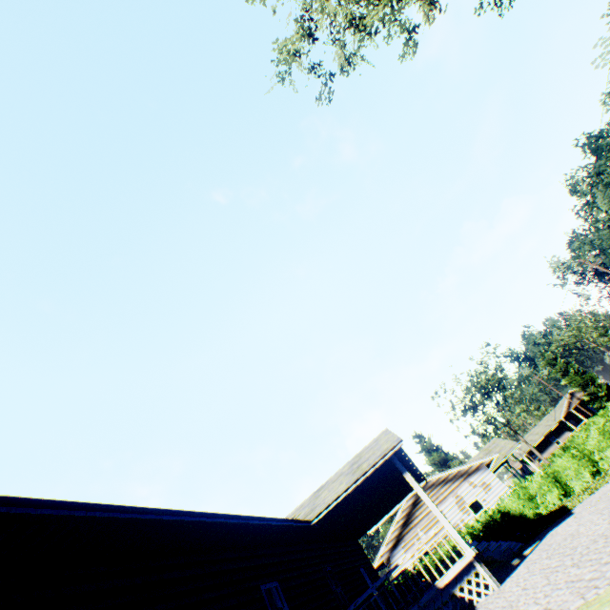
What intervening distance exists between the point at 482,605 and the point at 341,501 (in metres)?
4.85

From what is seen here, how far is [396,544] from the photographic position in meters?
22.3

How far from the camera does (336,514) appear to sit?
40.1ft

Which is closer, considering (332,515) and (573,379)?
(332,515)

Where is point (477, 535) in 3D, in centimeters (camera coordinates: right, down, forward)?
(1079, 1436, 1903)

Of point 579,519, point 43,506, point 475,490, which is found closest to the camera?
point 43,506

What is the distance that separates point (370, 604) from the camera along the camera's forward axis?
531 inches

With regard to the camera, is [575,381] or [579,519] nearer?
[579,519]

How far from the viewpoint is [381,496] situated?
1495 cm

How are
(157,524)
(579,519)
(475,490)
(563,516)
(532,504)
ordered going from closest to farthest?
(157,524), (579,519), (563,516), (532,504), (475,490)

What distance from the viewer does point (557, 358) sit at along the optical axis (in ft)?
167

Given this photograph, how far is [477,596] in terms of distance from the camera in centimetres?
930

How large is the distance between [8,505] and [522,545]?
14.8 m

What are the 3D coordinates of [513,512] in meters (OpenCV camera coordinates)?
(12.96, 12.90, 18.98)

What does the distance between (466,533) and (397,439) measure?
14348 millimetres

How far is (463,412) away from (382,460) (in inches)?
1462

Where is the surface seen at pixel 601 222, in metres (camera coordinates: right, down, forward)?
(74.77, -20.76, 76.81)

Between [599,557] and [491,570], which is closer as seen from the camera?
[599,557]

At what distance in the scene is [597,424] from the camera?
2455cm

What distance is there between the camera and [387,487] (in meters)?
14.5

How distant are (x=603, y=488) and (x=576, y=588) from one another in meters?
9.23

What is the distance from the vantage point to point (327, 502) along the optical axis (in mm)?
11125

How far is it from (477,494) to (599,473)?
738cm
